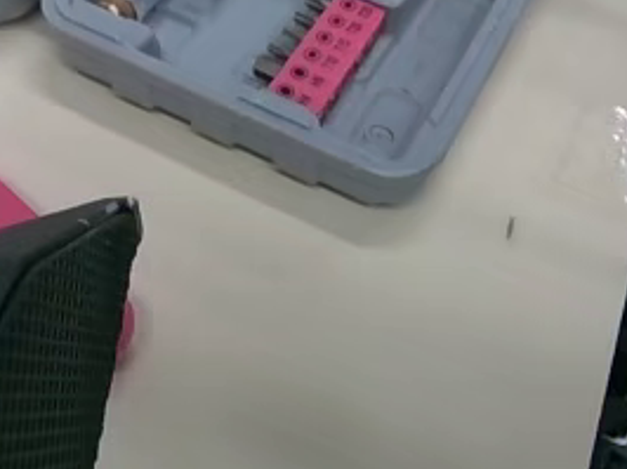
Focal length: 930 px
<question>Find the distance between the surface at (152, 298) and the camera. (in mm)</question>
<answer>approximately 224 millimeters</answer>
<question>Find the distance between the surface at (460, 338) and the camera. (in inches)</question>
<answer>approximately 8.8 inches</answer>
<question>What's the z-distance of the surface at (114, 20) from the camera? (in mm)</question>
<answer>approximately 246 millimeters</answer>
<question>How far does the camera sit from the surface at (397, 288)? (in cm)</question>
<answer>approximately 23.0 centimeters</answer>
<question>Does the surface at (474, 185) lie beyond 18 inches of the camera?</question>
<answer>no</answer>
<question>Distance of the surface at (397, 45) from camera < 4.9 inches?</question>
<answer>no</answer>
